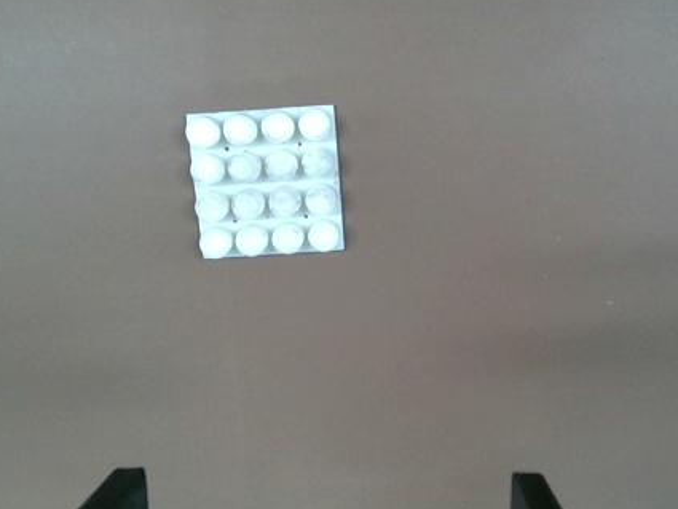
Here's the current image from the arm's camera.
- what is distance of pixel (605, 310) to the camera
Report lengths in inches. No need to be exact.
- Looks like 22 in.
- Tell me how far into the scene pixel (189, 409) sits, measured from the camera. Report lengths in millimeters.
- That's 598 mm.
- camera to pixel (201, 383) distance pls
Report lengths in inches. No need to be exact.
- Estimated at 23 in.
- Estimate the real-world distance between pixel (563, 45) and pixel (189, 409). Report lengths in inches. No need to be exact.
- It comes to 19 in.
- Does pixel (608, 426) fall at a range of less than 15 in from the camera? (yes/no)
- no
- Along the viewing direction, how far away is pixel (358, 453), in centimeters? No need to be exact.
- The camera is 60 cm from pixel (358, 453).
